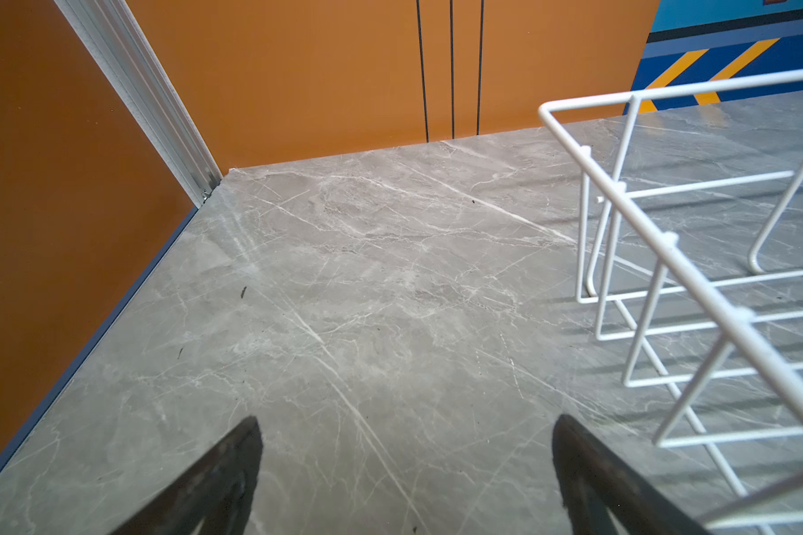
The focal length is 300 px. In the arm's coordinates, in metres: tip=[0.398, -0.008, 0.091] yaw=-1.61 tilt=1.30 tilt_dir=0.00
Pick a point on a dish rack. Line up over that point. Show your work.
Dish rack: pixel (732, 320)
Spot straight below the gripper: (422, 499)
Offset right in the picture ≈ 0.074 m
Offset up in the picture ≈ 0.003 m
Picture right, in the arm's axes = (cos(yaw), sin(yaw)) = (cos(-1.61), sin(-1.61)) = (-0.039, -0.999)
Picture up, in the arm's axes = (-sin(yaw), cos(yaw)) = (0.999, -0.039)
Move = offset right · picture right + offset up · picture up = 0.074 · (-0.039, -0.999) + 0.003 · (0.999, -0.039) = (0.000, -0.074) m
Goal = tip + move = (0.398, -0.008) + (0.000, -0.074) = (0.398, -0.082) m
Distance to move = √(0.000² + (-0.074)²) = 0.074 m
Lined up before moving (within 0.02 m)? 0.074 ≥ 0.02, so no
